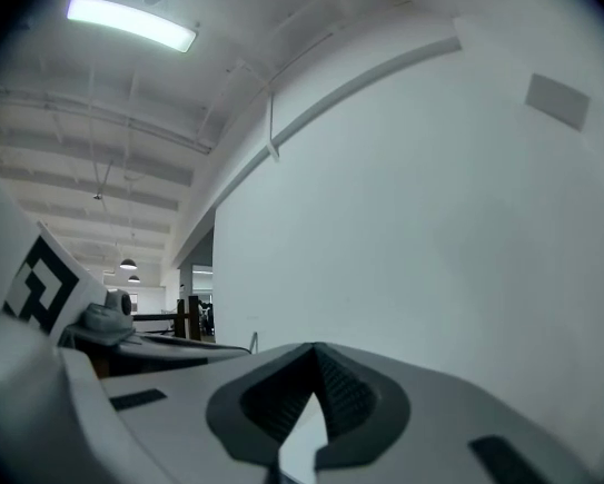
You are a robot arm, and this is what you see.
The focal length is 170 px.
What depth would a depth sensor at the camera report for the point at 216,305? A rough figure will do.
1.36 m

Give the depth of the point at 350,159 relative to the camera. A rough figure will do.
0.66 m

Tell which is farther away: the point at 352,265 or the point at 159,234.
the point at 159,234

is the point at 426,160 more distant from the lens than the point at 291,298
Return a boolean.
false

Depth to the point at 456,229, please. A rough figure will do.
0.36 m

